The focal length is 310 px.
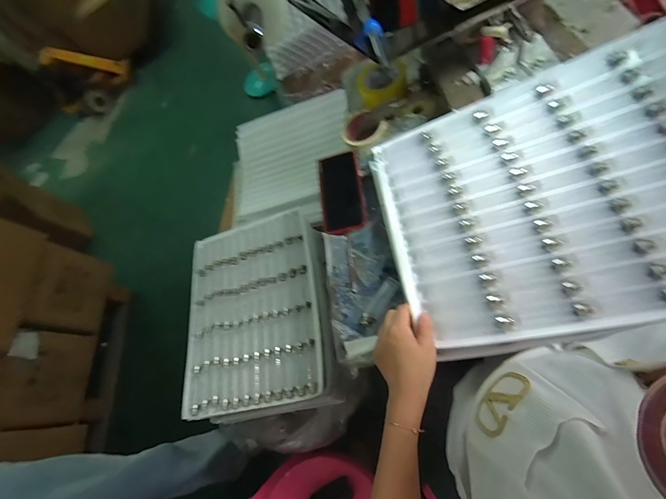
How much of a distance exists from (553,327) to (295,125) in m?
0.939

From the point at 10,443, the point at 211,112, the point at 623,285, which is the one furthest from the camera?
the point at 211,112

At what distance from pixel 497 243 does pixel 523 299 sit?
0.079 meters

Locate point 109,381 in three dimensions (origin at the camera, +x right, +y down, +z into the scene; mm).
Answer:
(-1096, 648, 1505)

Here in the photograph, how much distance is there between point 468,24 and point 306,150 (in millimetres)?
640

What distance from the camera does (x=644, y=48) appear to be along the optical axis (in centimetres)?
39.2

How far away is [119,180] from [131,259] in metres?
0.383

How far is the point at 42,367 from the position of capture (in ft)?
3.842

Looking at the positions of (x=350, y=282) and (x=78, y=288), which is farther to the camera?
(x=78, y=288)

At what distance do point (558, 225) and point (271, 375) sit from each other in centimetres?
58.5

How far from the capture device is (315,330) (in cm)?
67.0

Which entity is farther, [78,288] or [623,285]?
[78,288]

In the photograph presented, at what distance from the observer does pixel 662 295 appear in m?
0.334

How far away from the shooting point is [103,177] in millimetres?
1453

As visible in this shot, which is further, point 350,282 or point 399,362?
point 350,282

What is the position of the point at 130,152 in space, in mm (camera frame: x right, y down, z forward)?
(-957, -460, 1451)

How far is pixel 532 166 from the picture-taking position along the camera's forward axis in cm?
42.5

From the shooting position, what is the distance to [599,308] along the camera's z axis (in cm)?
35.1

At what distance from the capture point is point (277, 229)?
804mm

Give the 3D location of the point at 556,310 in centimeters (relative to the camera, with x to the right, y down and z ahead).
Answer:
(26.7, 7.3, 36.6)

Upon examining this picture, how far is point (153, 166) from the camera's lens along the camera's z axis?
4.795ft

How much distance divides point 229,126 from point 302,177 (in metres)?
0.686

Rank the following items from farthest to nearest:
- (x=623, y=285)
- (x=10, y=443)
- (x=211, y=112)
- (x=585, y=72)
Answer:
(x=211, y=112) → (x=10, y=443) → (x=585, y=72) → (x=623, y=285)
